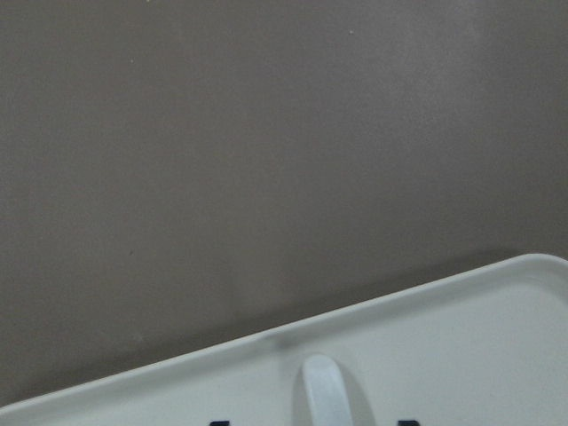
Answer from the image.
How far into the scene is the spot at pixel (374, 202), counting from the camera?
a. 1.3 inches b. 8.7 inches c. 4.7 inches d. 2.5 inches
b
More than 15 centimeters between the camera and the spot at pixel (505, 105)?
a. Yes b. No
a
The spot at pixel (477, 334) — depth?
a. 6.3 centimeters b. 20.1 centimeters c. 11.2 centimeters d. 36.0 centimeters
b
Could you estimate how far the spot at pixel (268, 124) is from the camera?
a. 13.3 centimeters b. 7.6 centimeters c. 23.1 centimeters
c
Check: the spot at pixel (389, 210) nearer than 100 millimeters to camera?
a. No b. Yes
a
